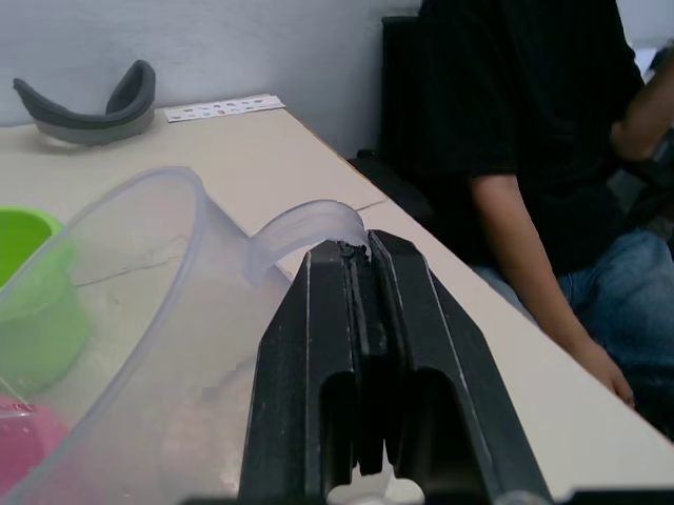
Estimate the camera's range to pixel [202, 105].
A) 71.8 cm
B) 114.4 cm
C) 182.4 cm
A)
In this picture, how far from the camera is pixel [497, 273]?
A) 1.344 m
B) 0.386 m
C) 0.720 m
C)
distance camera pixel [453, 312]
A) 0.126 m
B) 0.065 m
B)
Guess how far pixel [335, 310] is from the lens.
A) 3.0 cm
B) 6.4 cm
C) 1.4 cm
B)
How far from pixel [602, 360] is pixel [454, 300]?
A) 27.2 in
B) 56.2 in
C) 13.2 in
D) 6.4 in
A)
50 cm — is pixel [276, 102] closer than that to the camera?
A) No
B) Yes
A)
